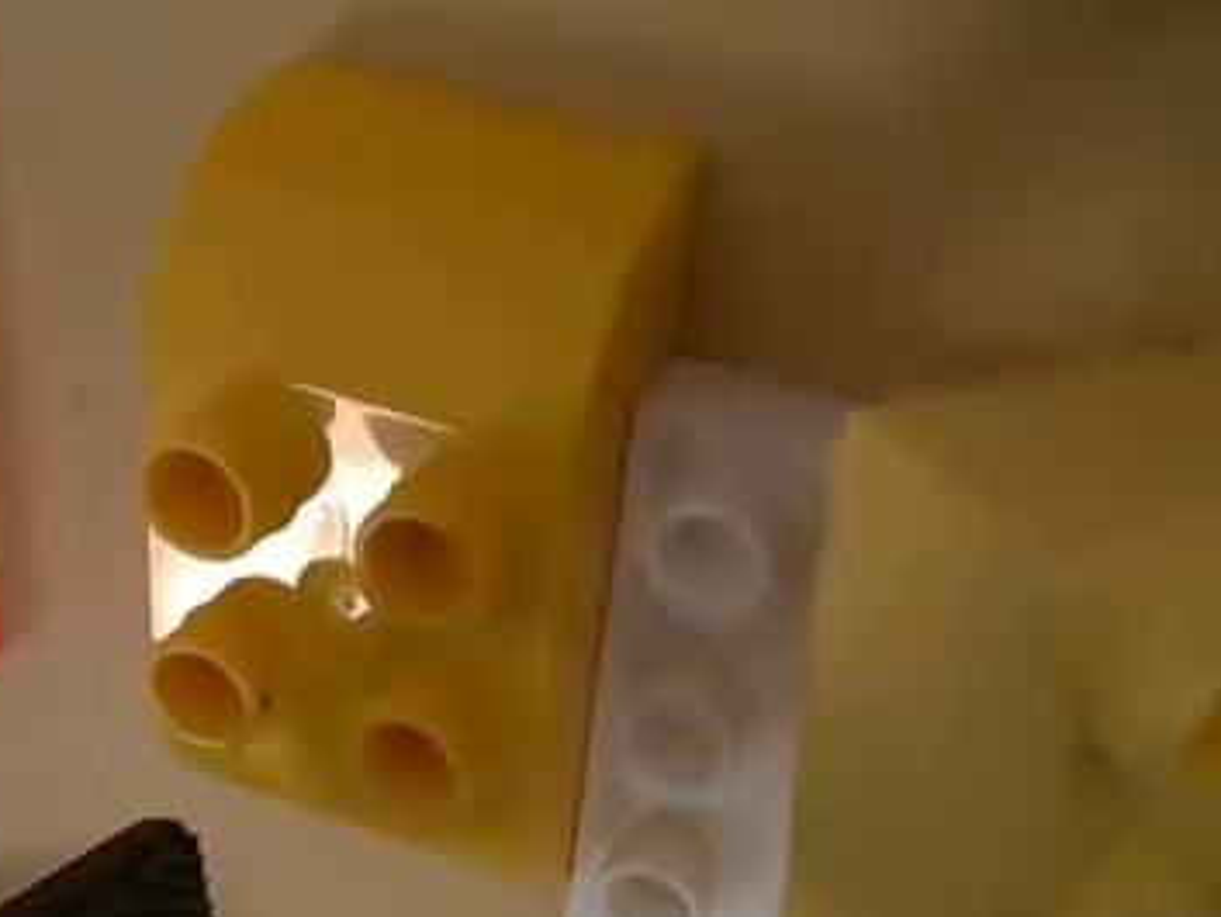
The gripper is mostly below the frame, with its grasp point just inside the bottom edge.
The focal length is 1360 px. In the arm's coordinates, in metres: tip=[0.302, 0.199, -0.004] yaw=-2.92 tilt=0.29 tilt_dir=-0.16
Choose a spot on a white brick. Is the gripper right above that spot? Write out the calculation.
White brick: at (693, 749)
Where the gripper would land: (781, 833)
Error right in the image ~ -0.006 m
Error up in the image ~ 0.007 m
Image right, in the arm's axes = (cos(yaw), sin(yaw)) = (cos(-2.92), sin(-2.92)) = (-0.976, -0.220)
Image up, in the arm's axes = (-sin(yaw), cos(yaw)) = (0.220, -0.976)
Move = error right * image right + error up * image up = -0.006 * (-0.976, -0.220) + 0.007 * (0.220, -0.976) = (0.007, -0.006) m
Target = tip + move = (0.302, 0.199) + (0.007, -0.006) = (0.309, 0.193) m
Distance to move = sqrt(0.007**2 + (-0.006)**2) = 0.009 m
Lined up (within 0.02 m)? 0.009 < 0.02, so yes
